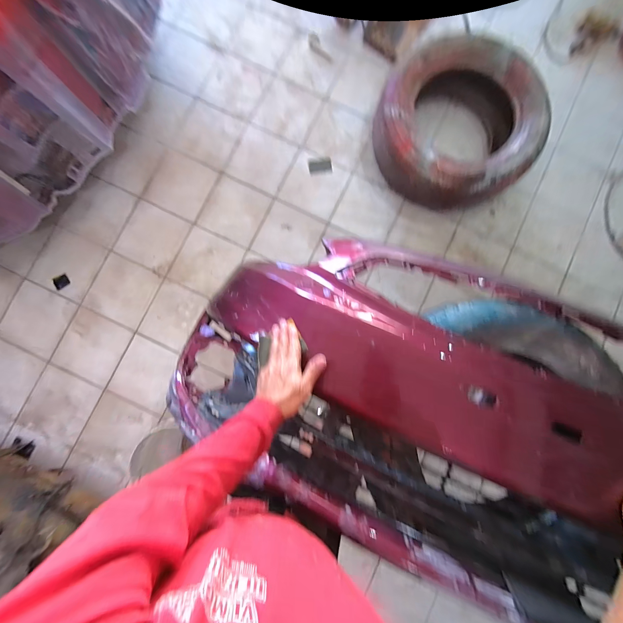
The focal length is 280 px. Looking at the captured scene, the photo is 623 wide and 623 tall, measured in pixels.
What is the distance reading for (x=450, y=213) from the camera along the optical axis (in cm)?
134.4

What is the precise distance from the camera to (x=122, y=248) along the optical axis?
1.334 meters

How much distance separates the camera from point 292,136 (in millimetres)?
1411

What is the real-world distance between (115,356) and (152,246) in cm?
55.0

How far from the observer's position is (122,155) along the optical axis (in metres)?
1.334

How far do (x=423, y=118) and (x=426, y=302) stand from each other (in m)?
0.942

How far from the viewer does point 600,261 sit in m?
1.313

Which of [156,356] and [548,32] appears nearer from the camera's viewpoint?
[156,356]

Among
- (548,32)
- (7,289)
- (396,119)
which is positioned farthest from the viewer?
(548,32)

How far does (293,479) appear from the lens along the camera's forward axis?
1.694ft

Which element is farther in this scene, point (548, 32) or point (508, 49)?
point (548, 32)

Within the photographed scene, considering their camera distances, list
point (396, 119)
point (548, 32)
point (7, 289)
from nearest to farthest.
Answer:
point (396, 119)
point (7, 289)
point (548, 32)

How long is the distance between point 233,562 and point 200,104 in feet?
5.796

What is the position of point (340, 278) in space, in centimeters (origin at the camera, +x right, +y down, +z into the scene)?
(6.5, -7.4, 61.6)

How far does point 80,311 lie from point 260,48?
1.590 m

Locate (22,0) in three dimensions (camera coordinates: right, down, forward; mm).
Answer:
(-794, -855, 759)

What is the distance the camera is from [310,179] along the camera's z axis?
1397 millimetres

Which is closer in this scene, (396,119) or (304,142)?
(396,119)

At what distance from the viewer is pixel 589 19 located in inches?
55.61

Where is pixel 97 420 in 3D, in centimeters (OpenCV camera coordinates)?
(-98.2, 50.3, 127.0)

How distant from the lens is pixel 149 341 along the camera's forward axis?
131.9cm

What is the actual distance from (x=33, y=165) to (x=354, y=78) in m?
1.508

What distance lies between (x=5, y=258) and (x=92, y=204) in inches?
18.26
